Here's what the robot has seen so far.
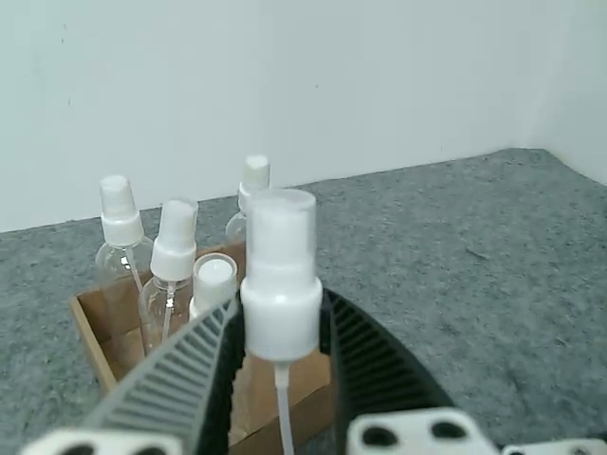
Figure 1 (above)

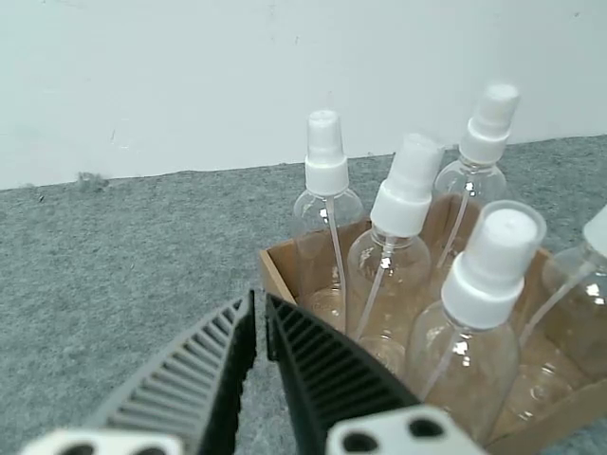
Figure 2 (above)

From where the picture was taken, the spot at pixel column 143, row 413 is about 88 mm away.
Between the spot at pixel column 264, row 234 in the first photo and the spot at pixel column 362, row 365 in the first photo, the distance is 44 mm.
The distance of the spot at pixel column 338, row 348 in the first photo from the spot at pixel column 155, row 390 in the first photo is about 41 mm.
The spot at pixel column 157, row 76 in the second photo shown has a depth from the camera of 506 mm.
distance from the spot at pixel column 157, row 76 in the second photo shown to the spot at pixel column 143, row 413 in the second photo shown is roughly 488 mm
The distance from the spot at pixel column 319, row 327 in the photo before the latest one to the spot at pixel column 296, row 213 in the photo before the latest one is 34 mm.
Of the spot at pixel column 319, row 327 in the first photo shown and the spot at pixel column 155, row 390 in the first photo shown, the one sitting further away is the spot at pixel column 319, row 327 in the first photo shown.
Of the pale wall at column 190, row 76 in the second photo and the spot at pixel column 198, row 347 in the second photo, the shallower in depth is the spot at pixel column 198, row 347 in the second photo.
